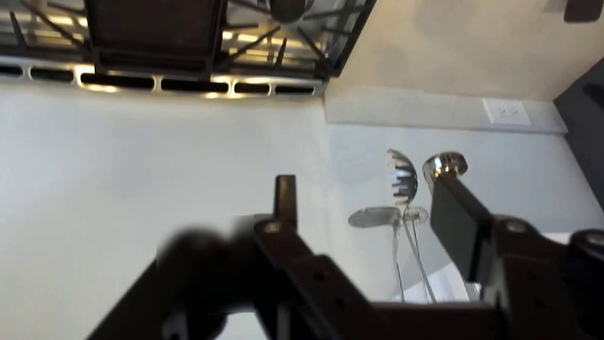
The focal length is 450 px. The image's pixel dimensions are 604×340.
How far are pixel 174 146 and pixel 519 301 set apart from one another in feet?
2.747

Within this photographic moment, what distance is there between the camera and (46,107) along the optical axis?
2.768ft

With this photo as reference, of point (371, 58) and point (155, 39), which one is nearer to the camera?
point (155, 39)

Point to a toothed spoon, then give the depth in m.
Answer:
(406, 181), 0.703 m

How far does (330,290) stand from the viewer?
0.309 ft

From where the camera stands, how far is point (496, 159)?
3.537 feet

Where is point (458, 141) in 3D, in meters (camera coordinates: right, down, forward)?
(0.368, -0.068, 1.073)

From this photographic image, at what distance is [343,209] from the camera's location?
90.9cm

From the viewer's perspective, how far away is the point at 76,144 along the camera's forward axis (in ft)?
2.691

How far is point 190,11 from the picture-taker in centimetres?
75.3

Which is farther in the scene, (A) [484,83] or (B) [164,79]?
(A) [484,83]

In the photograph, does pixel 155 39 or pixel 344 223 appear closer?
pixel 155 39

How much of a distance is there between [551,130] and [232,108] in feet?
2.662

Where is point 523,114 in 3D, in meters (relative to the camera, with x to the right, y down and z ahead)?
(0.556, -0.141, 1.153)

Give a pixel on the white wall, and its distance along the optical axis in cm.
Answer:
(70, 191), 77.7 cm

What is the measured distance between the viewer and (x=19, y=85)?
85.4 centimetres

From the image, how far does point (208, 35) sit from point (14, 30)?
34.7cm

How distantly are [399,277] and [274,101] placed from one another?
17.71 inches

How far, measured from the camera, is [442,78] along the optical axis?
1064mm
